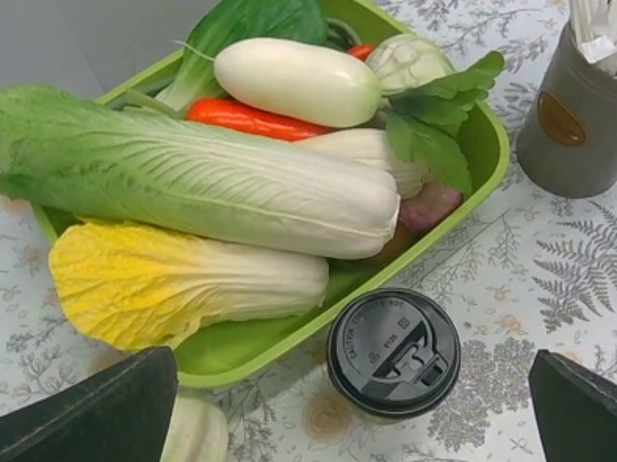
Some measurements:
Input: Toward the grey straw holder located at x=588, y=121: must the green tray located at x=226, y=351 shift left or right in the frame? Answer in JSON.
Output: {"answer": "right"}
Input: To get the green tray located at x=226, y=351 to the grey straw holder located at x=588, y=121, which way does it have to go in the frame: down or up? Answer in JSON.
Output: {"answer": "up"}
